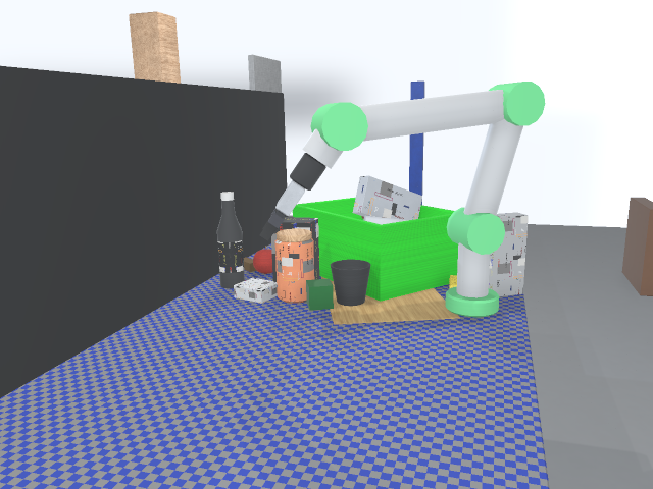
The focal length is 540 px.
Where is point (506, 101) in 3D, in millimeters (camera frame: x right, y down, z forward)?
(336, -268, 1017)

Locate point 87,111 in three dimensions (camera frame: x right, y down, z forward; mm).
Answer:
(-485, -270, 1105)

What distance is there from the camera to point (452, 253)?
1303 mm

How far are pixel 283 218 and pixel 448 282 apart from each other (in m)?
0.542

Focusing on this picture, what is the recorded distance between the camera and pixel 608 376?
2.303m

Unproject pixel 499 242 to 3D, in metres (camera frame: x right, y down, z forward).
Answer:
(0.342, -0.003, 1.078)

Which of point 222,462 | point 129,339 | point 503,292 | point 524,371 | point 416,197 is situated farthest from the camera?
point 416,197

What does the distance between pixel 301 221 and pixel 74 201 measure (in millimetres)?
480

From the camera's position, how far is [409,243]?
1.221m

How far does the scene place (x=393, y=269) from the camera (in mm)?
1208

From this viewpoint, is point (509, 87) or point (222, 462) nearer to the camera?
point (222, 462)

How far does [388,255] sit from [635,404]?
4.878 ft

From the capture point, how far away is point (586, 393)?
216.5cm

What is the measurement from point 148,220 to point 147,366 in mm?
499

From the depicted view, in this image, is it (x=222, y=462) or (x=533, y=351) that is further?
(x=533, y=351)

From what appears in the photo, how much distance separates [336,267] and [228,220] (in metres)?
0.289

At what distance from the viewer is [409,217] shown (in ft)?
4.578

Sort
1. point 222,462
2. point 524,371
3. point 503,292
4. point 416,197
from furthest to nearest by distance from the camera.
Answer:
point 416,197 → point 503,292 → point 524,371 → point 222,462

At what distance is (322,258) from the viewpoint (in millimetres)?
1382

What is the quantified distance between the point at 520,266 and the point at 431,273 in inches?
7.85

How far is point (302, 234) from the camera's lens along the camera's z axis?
118.3 cm

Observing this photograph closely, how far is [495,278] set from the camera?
1.211 m

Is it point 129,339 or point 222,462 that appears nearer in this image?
point 222,462
